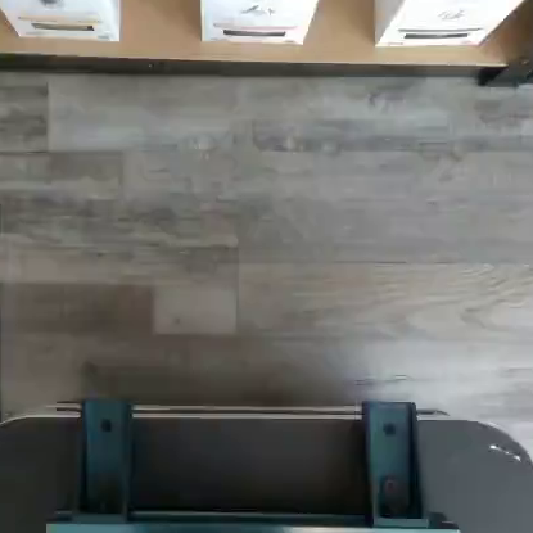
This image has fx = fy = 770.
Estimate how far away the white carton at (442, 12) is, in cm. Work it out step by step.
Physical span ≈ 14.4 cm
Opposite edges: (375, 12), (510, 12)
Span in pixels = 510 - 375 = 135 px
Distance from the camera = focal length × physical span / span in pixels = 770 × 14.4 / 135 = 82.1 cm
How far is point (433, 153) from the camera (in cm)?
98.4
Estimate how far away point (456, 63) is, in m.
0.915
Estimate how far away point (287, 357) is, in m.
0.983
